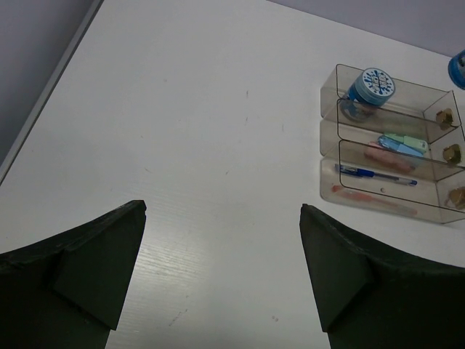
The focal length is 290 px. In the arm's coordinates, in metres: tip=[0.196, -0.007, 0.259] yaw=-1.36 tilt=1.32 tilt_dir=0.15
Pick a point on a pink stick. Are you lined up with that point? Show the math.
Pink stick: pixel (381, 157)
Spot straight below the gripper: (189, 267)
Gap right in the image: about 0.291 m
Gap up in the image: about 0.172 m
Image right, in the arm's axes = (cos(yaw), sin(yaw)) = (cos(-1.36), sin(-1.36)) = (0.209, -0.978)
Image up, in the arm's axes = (-sin(yaw), cos(yaw)) = (0.978, 0.209)
Move = gap right * image right + gap up * image up = 0.291 * (0.209, -0.978) + 0.172 * (0.978, 0.209) = (0.229, -0.249) m
New position = tip + move = (0.196, -0.007) + (0.229, -0.249) = (0.425, -0.256) m
Distance to move = sqrt(0.229^2 + (-0.249)^2) = 0.338 m
Lined up (within 0.02 m)? 0.338 >= 0.02, so no
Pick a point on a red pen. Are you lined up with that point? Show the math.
Red pen: pixel (374, 200)
Spot straight below the gripper: (189, 267)
Gap right in the image: about 0.275 m
Gap up in the image: about 0.104 m
Image right, in the arm's axes = (cos(yaw), sin(yaw)) = (cos(-1.36), sin(-1.36)) = (0.209, -0.978)
Image up, in the arm's axes = (-sin(yaw), cos(yaw)) = (0.978, 0.209)
Move = gap right * image right + gap up * image up = 0.275 * (0.209, -0.978) + 0.104 * (0.978, 0.209) = (0.159, -0.247) m
New position = tip + move = (0.196, -0.007) + (0.159, -0.247) = (0.355, -0.254) m
Distance to move = sqrt(0.159^2 + (-0.247)^2) = 0.294 m
Lined up (within 0.02 m)? 0.294 >= 0.02, so no
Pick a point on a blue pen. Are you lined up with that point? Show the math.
Blue pen: pixel (374, 174)
Spot straight below the gripper: (189, 267)
Gap right in the image: about 0.301 m
Gap up in the image: about 0.158 m
Image right, in the arm's axes = (cos(yaw), sin(yaw)) = (cos(-1.36), sin(-1.36)) = (0.209, -0.978)
Image up, in the arm's axes = (-sin(yaw), cos(yaw)) = (0.978, 0.209)
Move = gap right * image right + gap up * image up = 0.301 * (0.209, -0.978) + 0.158 * (0.978, 0.209) = (0.217, -0.261) m
New position = tip + move = (0.196, -0.007) + (0.217, -0.261) = (0.413, -0.268) m
Distance to move = sqrt(0.217^2 + (-0.261)^2) = 0.339 m
Lined up (within 0.02 m)? 0.339 >= 0.02, so no
